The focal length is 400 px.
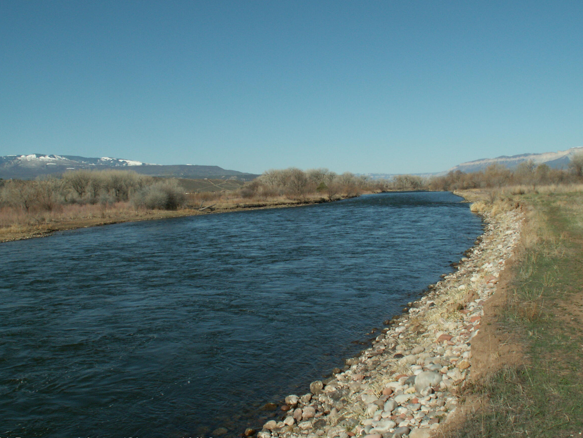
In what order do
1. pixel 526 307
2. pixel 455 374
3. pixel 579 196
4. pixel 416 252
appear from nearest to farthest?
pixel 455 374 → pixel 526 307 → pixel 416 252 → pixel 579 196

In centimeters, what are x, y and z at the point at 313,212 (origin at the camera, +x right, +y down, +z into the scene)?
(290, -86, 5283)

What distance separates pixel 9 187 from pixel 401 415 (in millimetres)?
56148

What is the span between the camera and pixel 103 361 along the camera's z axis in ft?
28.3

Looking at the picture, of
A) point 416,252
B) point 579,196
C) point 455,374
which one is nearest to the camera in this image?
point 455,374

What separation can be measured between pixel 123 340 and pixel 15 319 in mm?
4194

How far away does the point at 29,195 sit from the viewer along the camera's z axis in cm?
4380

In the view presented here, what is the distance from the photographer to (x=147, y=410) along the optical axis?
21.9ft

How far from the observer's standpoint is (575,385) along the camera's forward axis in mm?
4854

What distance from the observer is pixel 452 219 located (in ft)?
124

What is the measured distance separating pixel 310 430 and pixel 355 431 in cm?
79

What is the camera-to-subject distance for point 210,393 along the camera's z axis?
719 cm

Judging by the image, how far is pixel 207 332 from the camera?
10.3 meters

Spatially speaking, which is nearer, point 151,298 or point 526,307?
point 526,307

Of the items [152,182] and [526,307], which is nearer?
[526,307]

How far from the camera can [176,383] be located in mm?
7583

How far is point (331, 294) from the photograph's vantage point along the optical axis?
1343cm

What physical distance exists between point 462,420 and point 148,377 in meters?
5.89

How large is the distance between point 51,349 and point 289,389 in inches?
236

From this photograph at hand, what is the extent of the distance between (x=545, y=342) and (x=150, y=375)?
7147mm

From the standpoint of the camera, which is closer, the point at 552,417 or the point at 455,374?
the point at 552,417

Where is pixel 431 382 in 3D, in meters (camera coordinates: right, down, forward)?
(2.13, 2.47, 6.01)

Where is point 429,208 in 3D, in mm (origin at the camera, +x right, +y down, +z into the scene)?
(18783, -1462, 54068)
